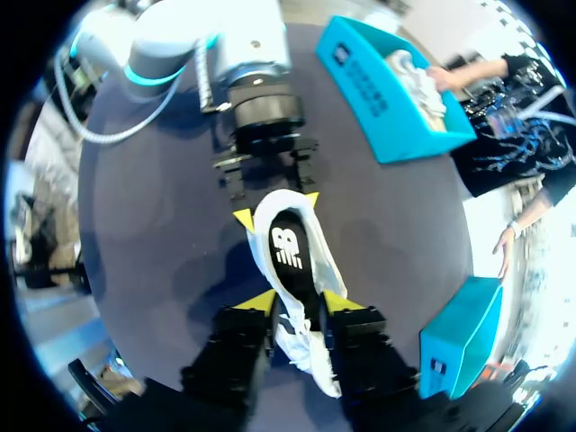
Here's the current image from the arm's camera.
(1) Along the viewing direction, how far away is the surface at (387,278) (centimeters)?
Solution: 32.5 cm
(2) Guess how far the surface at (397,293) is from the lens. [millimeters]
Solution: 328 mm
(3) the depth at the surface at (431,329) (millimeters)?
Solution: 321 mm
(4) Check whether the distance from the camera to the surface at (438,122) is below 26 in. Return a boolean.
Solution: true
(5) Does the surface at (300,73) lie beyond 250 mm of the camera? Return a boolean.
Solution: true
